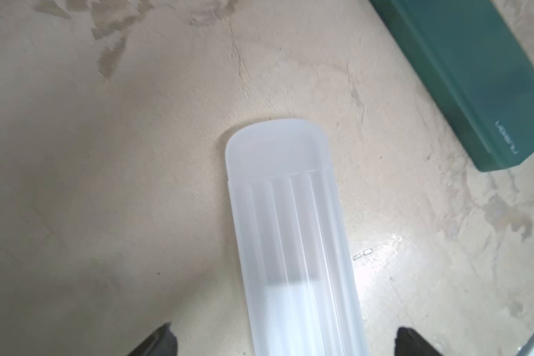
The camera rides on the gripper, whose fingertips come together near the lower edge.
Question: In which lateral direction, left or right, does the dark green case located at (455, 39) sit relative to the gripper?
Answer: right

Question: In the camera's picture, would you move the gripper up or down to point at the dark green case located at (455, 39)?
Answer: up

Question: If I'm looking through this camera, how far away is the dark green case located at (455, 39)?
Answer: around 19.3cm

